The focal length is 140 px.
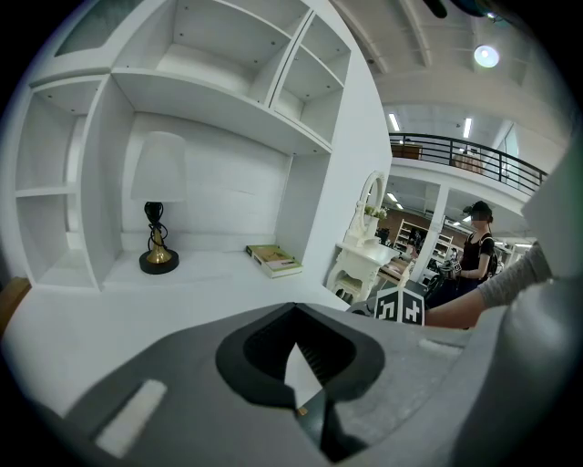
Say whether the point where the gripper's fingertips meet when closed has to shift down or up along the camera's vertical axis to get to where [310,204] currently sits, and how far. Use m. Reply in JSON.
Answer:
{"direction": "up", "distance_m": 0.176}

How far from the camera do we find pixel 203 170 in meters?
0.433

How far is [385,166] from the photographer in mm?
1494

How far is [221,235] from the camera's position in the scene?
1.806 ft

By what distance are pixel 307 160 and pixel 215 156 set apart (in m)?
0.377

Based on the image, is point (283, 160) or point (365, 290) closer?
point (283, 160)

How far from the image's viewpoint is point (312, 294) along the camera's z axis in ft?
1.491

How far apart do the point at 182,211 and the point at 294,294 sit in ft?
1.670

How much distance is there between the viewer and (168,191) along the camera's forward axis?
26.1 centimetres

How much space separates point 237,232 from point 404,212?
246.20 inches

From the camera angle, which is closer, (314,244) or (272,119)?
(272,119)

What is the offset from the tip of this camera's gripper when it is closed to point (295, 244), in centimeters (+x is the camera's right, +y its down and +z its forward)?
(0.1, -0.7, 51.2)

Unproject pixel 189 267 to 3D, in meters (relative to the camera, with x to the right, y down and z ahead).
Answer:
(-0.339, 0.108, 0.382)

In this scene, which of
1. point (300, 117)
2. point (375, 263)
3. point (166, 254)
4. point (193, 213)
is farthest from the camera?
point (375, 263)

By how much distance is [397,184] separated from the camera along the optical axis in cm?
350.6

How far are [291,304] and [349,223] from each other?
1.306 m

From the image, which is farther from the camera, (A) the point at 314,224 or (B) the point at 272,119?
(A) the point at 314,224

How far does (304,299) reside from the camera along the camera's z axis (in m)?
0.419

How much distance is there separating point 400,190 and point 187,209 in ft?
17.617

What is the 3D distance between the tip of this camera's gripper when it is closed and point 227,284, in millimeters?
360

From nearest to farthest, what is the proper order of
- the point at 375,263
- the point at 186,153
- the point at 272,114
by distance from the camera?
the point at 272,114, the point at 186,153, the point at 375,263

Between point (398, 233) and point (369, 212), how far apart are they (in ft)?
15.469

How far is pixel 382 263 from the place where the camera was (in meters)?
0.968

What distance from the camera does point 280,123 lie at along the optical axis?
0.335m

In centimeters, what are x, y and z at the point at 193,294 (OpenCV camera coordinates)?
(-26.5, 15.8, 30.1)

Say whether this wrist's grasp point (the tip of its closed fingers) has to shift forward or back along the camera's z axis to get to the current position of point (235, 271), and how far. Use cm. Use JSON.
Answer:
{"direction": "forward", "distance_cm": 35.1}

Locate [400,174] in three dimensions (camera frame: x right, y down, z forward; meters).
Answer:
(2.688, -1.516, 2.791)
